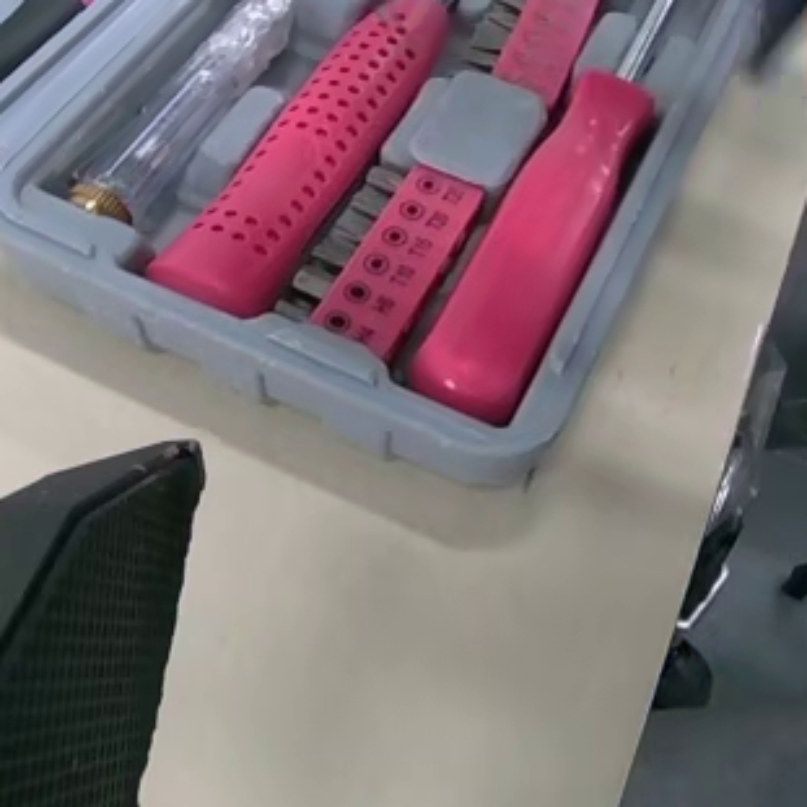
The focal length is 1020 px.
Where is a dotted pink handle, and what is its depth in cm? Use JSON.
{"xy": [229, 263], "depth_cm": 18.8}
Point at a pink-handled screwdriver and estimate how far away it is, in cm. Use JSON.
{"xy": [478, 359], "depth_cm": 18.1}
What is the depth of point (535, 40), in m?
0.236
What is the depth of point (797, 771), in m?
0.251
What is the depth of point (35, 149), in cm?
19.4
